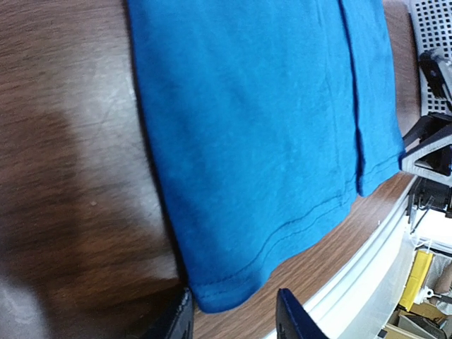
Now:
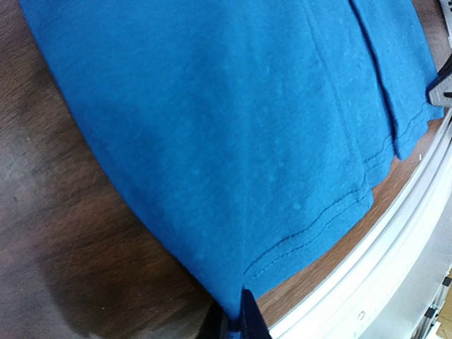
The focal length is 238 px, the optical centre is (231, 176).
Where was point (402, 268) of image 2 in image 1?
[350, 312]
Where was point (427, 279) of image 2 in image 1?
[367, 327]
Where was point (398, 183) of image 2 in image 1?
[360, 241]
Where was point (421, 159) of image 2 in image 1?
[379, 224]
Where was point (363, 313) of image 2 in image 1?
out of view
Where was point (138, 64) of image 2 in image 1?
[239, 121]
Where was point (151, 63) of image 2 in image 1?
[247, 123]
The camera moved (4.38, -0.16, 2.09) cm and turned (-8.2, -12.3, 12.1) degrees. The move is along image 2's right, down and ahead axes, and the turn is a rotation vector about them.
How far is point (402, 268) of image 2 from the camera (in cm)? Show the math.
Match in image 1: (350, 312)
Lens distortion: too large to triangulate
Depth by eye ~ 20.0 cm
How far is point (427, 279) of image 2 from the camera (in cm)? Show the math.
Match in image 1: (367, 327)
Lens distortion: too large to triangulate
Depth by eye ~ 29.6 cm
